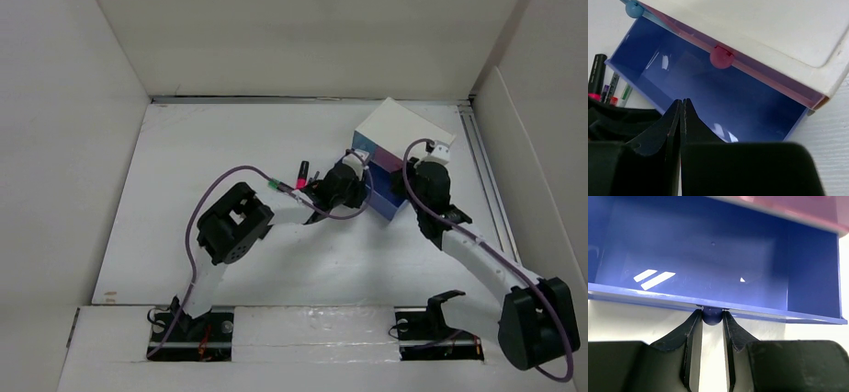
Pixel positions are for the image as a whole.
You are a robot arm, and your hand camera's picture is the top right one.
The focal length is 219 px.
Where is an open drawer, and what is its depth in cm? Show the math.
Pixel: (701, 90)
Endpoints: (619, 46), (785, 138)
Size in pixels = √((785 - 619)² + (138 - 46)²) = 190 px
Physical size ≈ 24.4 cm
Depth = focal length × physical size / size in pixels = 219 × 24.4 / 190 = 28.1 cm
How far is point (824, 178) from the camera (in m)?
0.224
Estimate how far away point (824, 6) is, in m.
0.122
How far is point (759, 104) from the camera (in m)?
0.267
